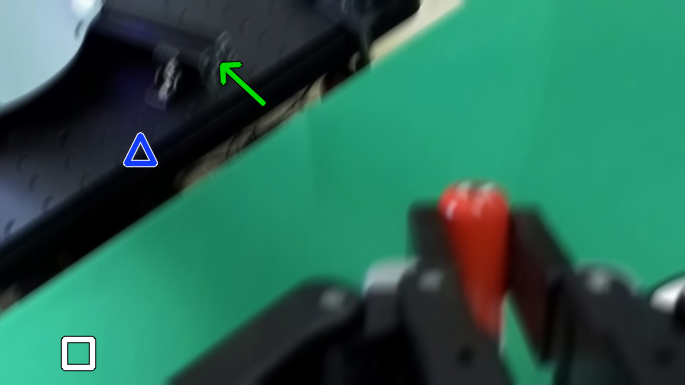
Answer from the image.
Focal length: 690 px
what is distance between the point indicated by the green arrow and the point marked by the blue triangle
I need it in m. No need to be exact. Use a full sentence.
The actual distance between the point indicated by the green arrow and the point marked by the blue triangle is close to 0.09 metres.

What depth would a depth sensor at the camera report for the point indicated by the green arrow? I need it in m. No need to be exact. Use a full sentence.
The camera sees the point indicated by the green arrow at a depth of 0.54 metres.

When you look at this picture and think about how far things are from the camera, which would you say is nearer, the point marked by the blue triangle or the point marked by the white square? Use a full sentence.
In the comparison between the point marked by the blue triangle and the point marked by the white square, the closer to the camera is the point marked by the white square.

